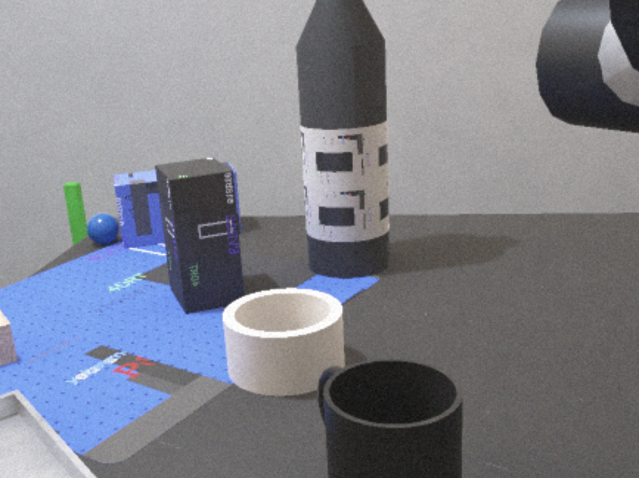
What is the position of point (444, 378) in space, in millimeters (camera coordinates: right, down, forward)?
(68, 76, 407)

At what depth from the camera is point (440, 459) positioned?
0.371 metres

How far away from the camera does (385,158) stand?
75.5cm

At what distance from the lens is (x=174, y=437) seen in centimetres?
49.7

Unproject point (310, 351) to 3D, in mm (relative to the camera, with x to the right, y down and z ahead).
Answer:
(-7, 83, 539)

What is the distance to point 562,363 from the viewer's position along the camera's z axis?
575 mm

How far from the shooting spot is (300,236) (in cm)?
90.9

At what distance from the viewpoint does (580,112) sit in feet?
1.728

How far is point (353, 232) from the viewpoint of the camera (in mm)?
750

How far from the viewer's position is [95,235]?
0.899 metres

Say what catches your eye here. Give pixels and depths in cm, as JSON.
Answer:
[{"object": "bottle", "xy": [344, 130], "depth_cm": 71.7}, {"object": "box", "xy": [201, 233], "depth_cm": 68.0}]
